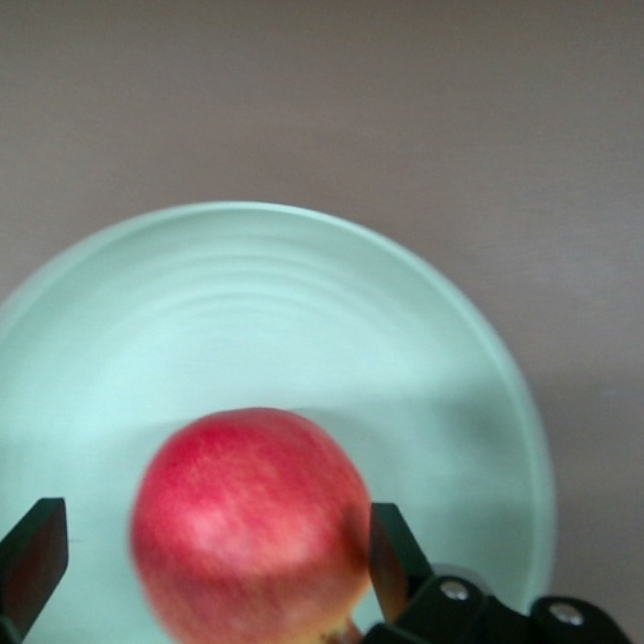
How much left-right adjustment before the fingers are lined up with the pomegranate? Roughly is fine.
=> 1 centimetre to the right
How far must the end effector travel sideways and vertically to aim directly at the green plate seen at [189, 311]? Roughly is fine.
=> 2 centimetres to the left; 6 centimetres up
How far should the end effector advance along its axis to be level with the green plate? Roughly is fine.
=> approximately 6 centimetres
